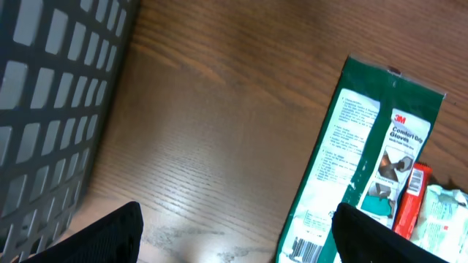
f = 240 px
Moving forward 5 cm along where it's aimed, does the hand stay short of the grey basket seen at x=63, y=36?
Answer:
Yes.
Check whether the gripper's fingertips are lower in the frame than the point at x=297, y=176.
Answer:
Yes.
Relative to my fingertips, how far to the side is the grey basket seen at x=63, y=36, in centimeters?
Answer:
11.0 cm to the left.
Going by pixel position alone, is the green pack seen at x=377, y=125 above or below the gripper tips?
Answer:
Above.
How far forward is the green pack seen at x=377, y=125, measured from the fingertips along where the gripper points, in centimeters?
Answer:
Approx. 19.4 cm.
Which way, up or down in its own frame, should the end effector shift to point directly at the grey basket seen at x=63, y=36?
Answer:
Up.
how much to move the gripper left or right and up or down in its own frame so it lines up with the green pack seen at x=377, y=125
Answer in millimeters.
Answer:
175 mm to the right, 48 mm down.
